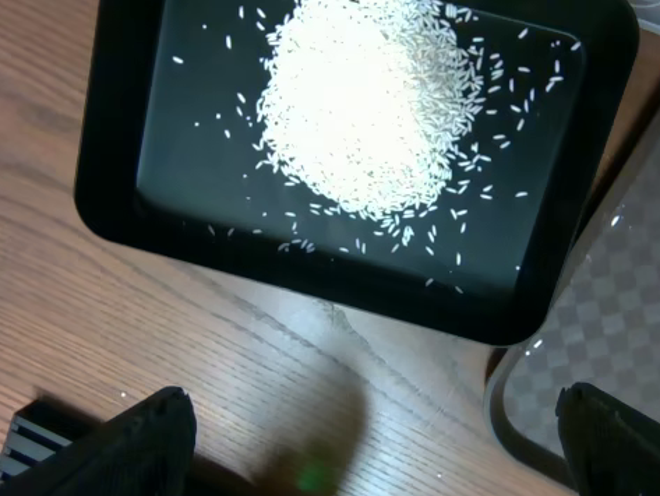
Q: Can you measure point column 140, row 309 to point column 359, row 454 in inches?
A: 7.1 inches
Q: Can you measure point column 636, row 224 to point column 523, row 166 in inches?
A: 3.0 inches
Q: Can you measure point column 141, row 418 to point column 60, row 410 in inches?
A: 12.5 inches
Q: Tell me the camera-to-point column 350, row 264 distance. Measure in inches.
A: 11.2 inches
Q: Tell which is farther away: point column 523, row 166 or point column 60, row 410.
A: Point column 60, row 410
